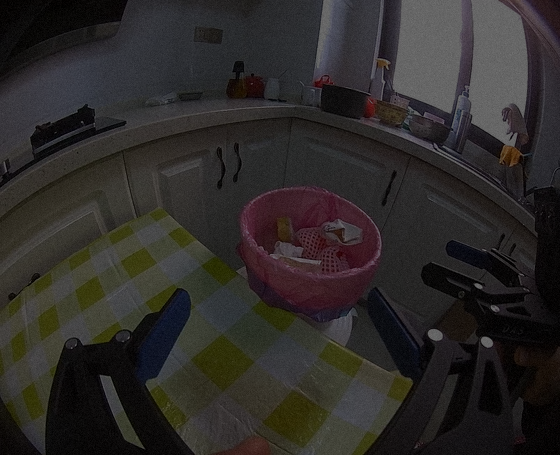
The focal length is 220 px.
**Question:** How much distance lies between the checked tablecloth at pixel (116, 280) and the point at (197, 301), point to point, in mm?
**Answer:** 158 mm.

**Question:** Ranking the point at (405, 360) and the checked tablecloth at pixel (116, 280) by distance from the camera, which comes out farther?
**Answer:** The checked tablecloth at pixel (116, 280).

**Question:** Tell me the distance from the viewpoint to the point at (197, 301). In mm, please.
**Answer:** 288 mm.

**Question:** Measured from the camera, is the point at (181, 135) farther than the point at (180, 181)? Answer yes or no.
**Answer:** No.

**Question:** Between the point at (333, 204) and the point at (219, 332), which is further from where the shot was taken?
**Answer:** The point at (333, 204).

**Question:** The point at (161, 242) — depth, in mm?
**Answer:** 370 mm.

